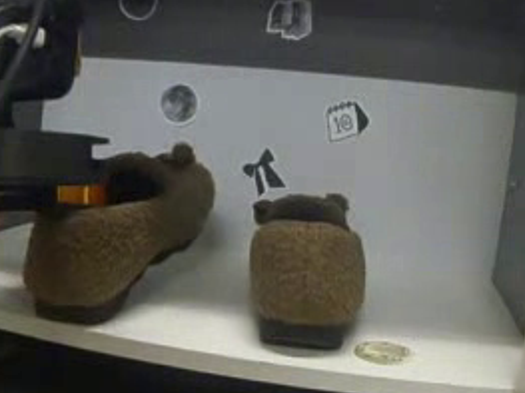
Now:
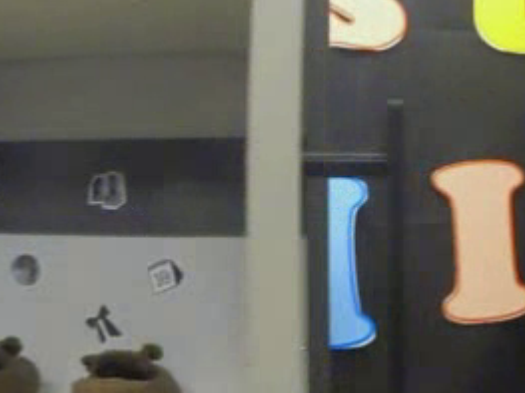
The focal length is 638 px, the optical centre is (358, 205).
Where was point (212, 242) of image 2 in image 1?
[405, 86]
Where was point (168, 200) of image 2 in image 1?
[358, 36]
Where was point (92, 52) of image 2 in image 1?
out of view
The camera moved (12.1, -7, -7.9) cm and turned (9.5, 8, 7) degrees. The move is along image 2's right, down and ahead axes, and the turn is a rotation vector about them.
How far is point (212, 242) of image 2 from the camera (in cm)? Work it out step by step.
In image 1: (405, 86)
Lens distortion: too large to triangulate
Depth by eye ≈ 71.4 cm
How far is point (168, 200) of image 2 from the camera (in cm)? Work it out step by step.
In image 1: (358, 36)
Lens distortion: too large to triangulate
Depth by eye ≈ 71.0 cm
